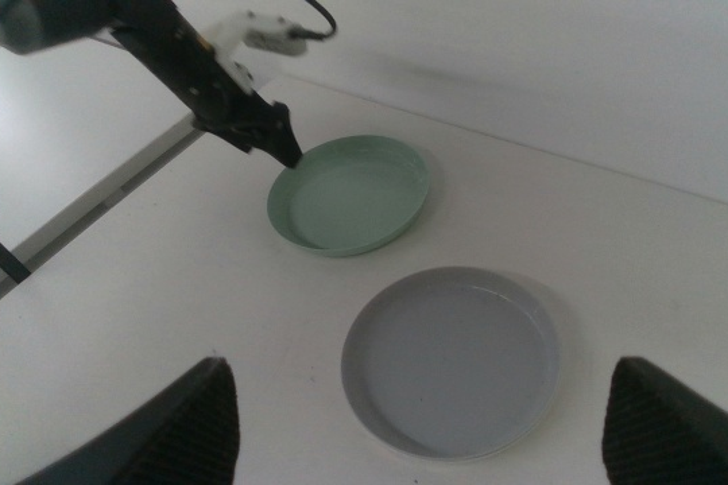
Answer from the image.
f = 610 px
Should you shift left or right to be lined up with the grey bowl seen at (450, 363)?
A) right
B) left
A
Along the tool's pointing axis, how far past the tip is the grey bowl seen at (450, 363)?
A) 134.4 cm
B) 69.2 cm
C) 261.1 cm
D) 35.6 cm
D
